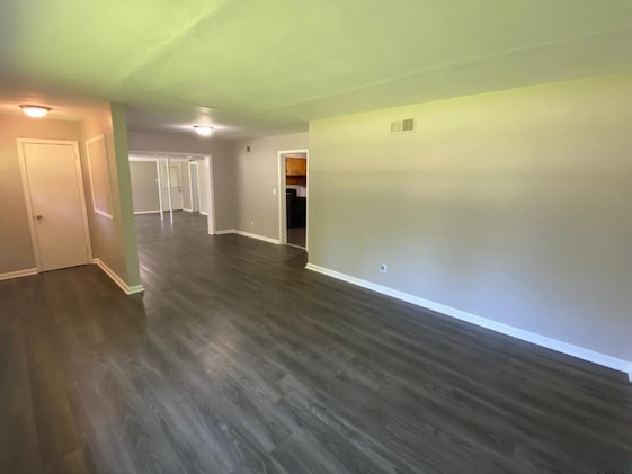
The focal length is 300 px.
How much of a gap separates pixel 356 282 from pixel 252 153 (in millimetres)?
4235

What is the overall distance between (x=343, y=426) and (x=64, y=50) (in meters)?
3.01

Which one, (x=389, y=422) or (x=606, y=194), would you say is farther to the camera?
(x=606, y=194)

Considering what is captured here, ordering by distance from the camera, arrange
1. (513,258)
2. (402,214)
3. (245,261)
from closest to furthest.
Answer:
(513,258), (402,214), (245,261)

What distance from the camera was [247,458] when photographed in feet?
5.64

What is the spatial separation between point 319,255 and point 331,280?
20.7 inches

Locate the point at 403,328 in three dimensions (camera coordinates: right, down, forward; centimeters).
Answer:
(92, 95, 315)

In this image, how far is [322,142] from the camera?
4.37m

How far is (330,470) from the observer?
5.45 ft

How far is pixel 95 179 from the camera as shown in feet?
14.8

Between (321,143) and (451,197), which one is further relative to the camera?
(321,143)

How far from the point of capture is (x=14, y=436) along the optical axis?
186 centimetres

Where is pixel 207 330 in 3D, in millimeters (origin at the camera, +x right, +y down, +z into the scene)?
(-1101, 946, 3087)

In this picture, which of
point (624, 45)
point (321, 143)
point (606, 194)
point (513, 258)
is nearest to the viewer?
point (624, 45)

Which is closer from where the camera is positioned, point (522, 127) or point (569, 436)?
point (569, 436)

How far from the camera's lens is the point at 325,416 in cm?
203

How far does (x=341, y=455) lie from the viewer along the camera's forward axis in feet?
5.73

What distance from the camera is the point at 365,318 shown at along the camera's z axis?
337 centimetres

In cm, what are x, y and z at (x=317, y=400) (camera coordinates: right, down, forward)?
(1, 116, 217)

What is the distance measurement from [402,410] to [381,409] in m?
0.14

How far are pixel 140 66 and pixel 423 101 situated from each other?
2672 mm

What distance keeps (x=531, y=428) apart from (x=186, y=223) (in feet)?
30.6

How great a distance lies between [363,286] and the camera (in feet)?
13.9
